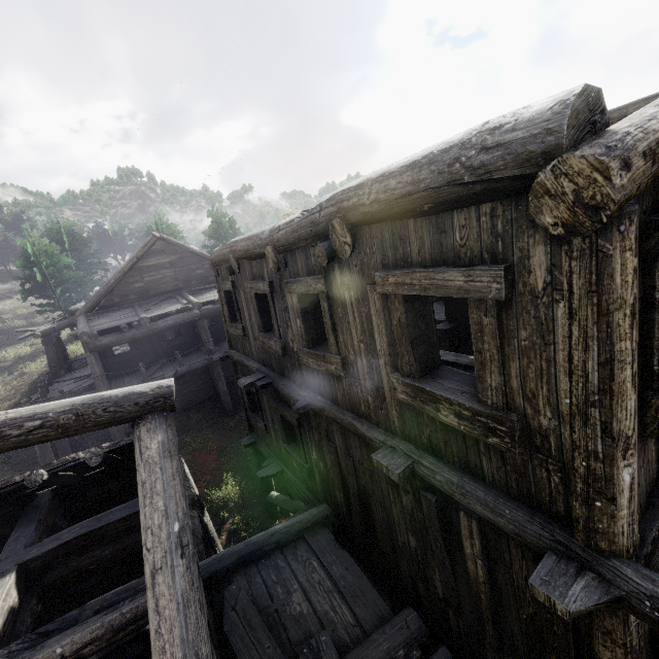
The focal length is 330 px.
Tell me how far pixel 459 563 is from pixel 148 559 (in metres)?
3.22

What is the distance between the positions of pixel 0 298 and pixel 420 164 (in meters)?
80.5

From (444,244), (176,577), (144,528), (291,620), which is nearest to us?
(444,244)

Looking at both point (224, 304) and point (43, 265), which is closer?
point (224, 304)

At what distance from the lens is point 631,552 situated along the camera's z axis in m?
2.22

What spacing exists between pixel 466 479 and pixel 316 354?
266 cm

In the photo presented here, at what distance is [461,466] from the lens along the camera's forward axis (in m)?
3.24

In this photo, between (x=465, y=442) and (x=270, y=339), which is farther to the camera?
(x=270, y=339)

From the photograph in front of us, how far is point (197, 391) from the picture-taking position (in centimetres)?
1780

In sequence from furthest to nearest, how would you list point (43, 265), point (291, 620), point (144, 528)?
point (43, 265) → point (291, 620) → point (144, 528)

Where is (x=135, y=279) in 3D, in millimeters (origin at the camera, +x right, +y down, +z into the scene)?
(-9591, -2468, 16281)

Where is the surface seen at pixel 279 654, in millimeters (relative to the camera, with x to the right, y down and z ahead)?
(-569, 3701, 3754)

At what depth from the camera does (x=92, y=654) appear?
416 cm

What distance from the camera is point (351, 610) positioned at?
4.32 metres

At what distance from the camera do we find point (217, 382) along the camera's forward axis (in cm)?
1620

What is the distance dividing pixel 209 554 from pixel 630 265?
8494 millimetres

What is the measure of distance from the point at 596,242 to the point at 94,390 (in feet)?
59.0

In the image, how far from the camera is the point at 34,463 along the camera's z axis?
14953 mm

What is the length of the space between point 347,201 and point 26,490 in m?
8.58

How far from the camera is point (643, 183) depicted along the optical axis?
5.96ft

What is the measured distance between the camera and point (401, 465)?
3.61 m

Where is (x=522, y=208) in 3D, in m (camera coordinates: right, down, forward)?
(1.23, -0.77, 2.10)

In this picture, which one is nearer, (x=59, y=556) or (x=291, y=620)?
(x=291, y=620)
